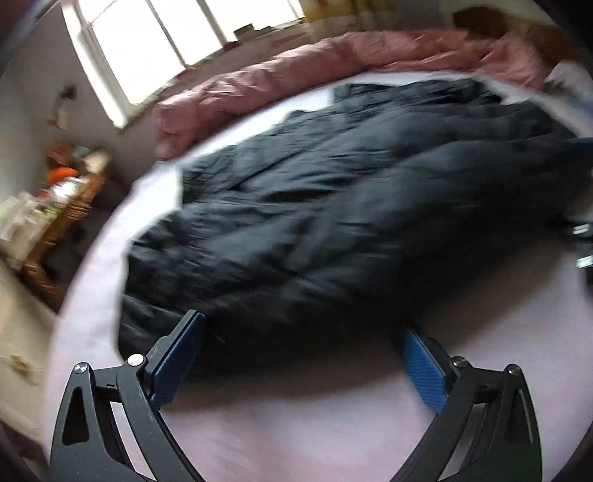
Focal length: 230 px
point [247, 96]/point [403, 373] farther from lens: point [247, 96]
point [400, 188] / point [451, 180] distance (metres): 0.028
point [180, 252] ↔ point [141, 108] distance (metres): 1.364
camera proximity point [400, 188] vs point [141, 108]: point [400, 188]
